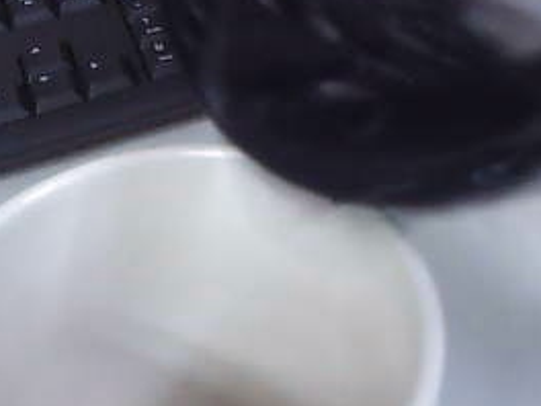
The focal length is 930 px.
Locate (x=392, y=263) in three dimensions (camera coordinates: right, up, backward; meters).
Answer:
(0.020, -0.010, -0.152)

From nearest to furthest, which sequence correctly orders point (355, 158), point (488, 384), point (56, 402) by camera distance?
1. point (355, 158)
2. point (56, 402)
3. point (488, 384)

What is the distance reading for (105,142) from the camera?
14.05 inches

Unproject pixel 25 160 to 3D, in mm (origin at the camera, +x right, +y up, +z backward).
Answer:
(-89, 15, -343)

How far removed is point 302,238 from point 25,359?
0.056 meters

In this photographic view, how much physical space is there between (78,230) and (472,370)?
0.148 meters

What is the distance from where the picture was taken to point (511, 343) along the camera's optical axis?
0.281 m

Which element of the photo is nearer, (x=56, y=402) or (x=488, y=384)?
(x=56, y=402)

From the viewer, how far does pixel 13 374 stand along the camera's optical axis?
17.2 centimetres

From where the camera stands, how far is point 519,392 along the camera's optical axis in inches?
10.58

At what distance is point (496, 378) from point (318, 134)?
0.177m

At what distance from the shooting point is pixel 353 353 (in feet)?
0.601

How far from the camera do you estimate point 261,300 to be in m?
0.191

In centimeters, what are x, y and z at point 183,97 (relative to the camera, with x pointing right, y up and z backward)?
(-3.2, 3.9, -34.6)

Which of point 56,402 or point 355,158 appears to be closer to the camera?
point 355,158

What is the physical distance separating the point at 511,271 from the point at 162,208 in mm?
160

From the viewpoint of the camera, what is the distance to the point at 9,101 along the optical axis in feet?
1.122

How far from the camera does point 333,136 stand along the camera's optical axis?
0.117m

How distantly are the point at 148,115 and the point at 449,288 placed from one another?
12.8cm

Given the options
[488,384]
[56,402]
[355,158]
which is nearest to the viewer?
[355,158]

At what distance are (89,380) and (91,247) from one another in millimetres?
35

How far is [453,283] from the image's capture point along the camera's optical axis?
0.299m
